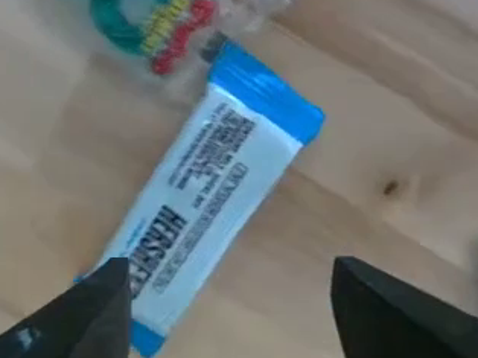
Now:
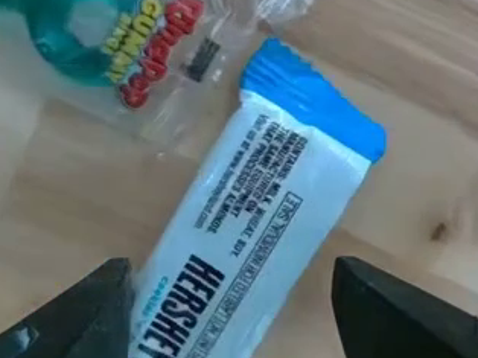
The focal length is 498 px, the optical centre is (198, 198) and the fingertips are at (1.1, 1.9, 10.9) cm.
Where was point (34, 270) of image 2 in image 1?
[70, 183]
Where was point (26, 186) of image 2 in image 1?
[71, 118]
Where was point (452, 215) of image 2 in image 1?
[404, 176]
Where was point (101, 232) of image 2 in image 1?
[121, 157]
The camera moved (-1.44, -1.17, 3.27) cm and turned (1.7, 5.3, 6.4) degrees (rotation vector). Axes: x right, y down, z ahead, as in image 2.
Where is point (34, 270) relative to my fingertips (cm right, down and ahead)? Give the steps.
In image 1: (70, 183)
Lens distortion: small
Corrected for the turn = (70, 183) rotated by (-1.7, -5.3, -6.4) degrees = (20, 215)
Disparity in y = 215 − 270 = -55 px
Pixels from centre = 215 − 198 = 17 px
Depth = (focal length × move down − pixels from centre × move ahead) ÷ disparity = (498 × (-1.17) − 17 × 3.27) ÷ (-55) = (-582.66 − 55.59) ÷ (-55) = -638.25 ÷ (-55) = 11.6 cm
Right of the camera = (x − centre x) × depth ÷ focal length = (34 − 198) × 11.6 ÷ 498 = -3.8 cm
Down from the camera = (y − centre y) × depth ÷ focal length = (270 − 198) × 11.6 ÷ 498 = 1.7 cm
From the fingertips = (right, down, depth) − fingertips = (-3.8, 1.7, 11.6) − (1.1, 1.9, 10.9) = (-4.9, -0.2, 0.7) cm
Between the fingers? maybe
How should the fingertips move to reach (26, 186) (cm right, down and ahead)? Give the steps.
In image 1: (71, 118)
Lens distortion: small
Corrected for the turn = (71, 118) rotated by (-1.7, -5.3, -6.4) degrees = (14, 149)
Disparity in y = 149 − 186 = -37 px
Pixels from centre = 149 − 198 = -49 px
Depth = (focal length × move down − pixels from centre × move ahead) ÷ disparity = (498 × (-1.17) − (-49) × 3.27) ÷ (-37) = (-582.66 − (-160.23)) ÷ (-37) = -422.43 ÷ (-37) = 11.4 cm
Right of the camera = (x − centre x) × depth ÷ focal length = (26 − 198) × 11.4 ÷ 498 = -3.9 cm
Down from the camera = (y − centre y) × depth ÷ focal length = (186 − 198) × 11.4 ÷ 498 = -0.3 cm
From the fingertips = (right, down, depth) − fingertips = (-3.9, -0.3, 11.4) − (1.1, 1.9, 10.9) = (-5.0, -2.2, 0.5) cm
Between the fingers? no
